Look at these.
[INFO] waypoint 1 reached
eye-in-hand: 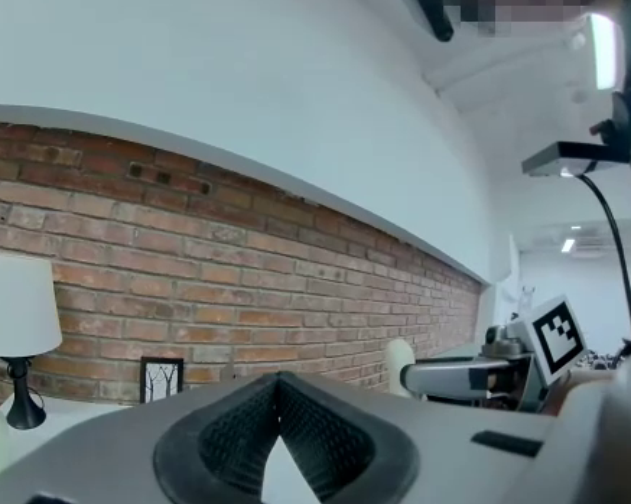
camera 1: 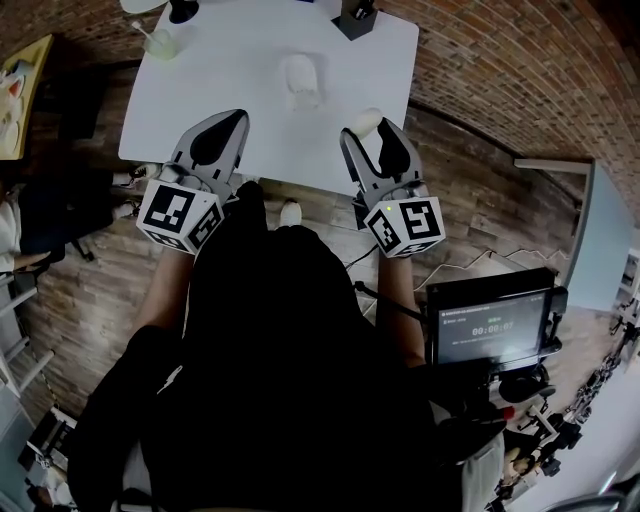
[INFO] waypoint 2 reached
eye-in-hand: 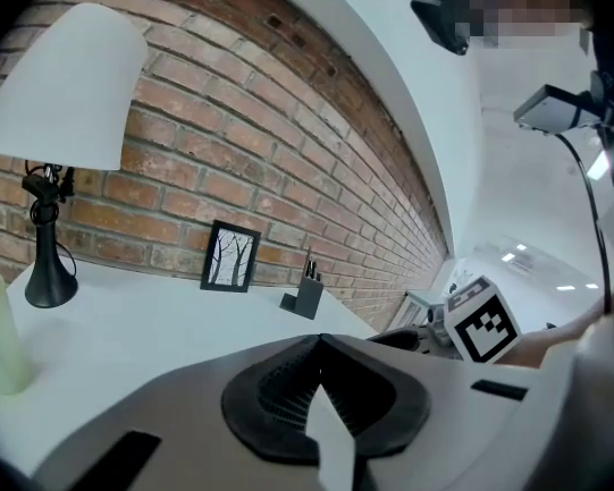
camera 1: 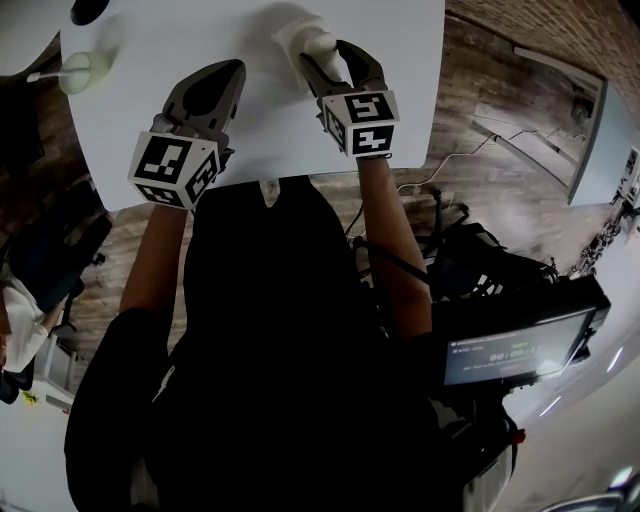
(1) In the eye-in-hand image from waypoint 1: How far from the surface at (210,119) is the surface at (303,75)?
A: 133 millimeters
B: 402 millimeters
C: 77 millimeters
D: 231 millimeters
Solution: B
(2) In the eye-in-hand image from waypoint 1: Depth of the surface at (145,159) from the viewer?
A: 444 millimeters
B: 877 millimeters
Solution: A
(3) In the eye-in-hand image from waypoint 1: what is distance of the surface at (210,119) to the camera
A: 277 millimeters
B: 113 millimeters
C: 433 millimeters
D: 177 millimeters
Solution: C
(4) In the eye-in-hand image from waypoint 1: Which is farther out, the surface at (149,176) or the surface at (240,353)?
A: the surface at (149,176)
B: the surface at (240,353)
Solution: B
